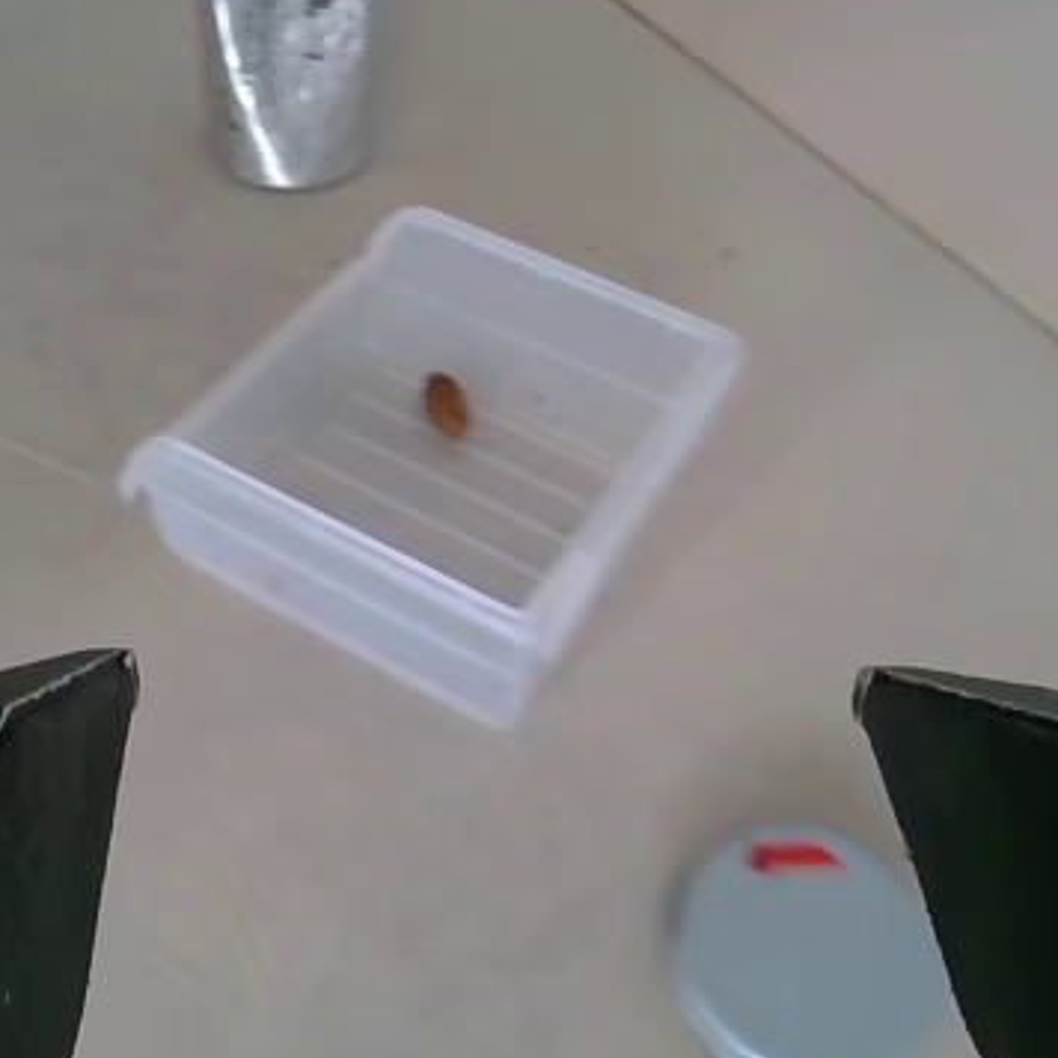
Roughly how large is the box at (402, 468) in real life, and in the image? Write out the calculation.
Real size ≈ 10.7 cm
Edges: (307, 628), (533, 250)
Size in the image = sqrt((533 - 307)^2 + (628 - 250)^2) = 440 px
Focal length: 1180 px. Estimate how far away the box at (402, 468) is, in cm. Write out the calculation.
Distance = focal length * real size / size in the image = 1180 * 10.7 / 440 = 28.7 cm
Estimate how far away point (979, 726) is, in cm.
8.5
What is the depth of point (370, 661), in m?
0.26
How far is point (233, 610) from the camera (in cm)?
26.9
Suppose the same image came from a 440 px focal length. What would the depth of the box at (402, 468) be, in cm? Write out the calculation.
Distance = focal length * real size / size in the image = 440 * 10.7 / 440 = 10.7 cm
